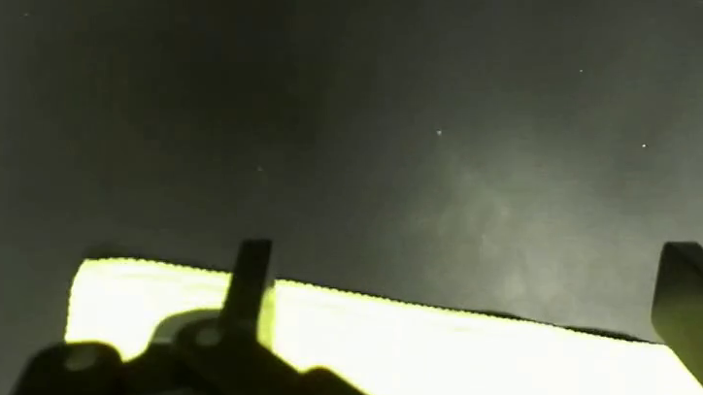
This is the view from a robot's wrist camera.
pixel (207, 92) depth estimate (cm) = 22.7
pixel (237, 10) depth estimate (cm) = 22.3
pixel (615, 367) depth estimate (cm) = 28.7
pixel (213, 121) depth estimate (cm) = 23.0
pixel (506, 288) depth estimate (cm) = 26.8
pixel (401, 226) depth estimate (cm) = 25.3
